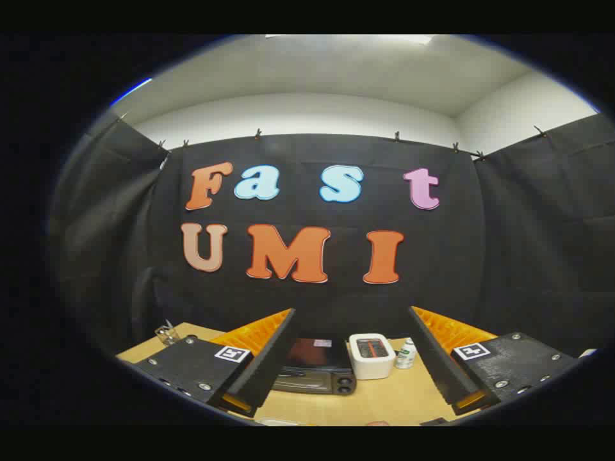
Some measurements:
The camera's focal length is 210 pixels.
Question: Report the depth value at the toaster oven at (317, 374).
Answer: 43.2 cm.

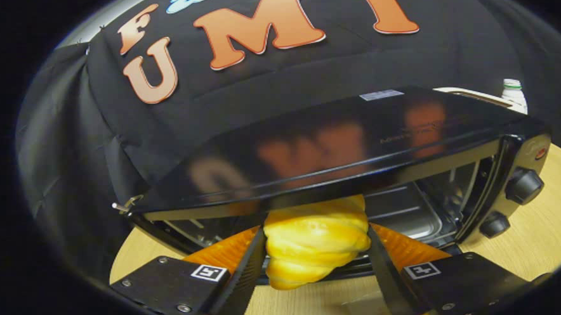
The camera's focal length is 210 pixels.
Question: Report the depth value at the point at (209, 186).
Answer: 14.6 cm.

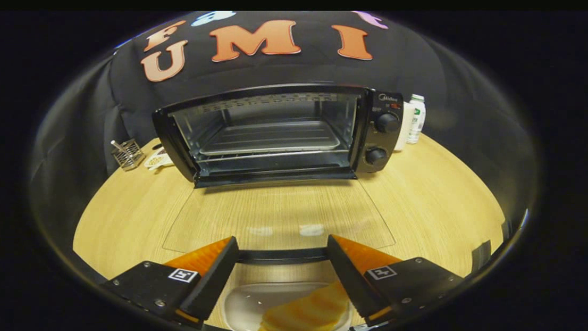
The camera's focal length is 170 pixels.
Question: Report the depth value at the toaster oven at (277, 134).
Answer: 33.2 cm.

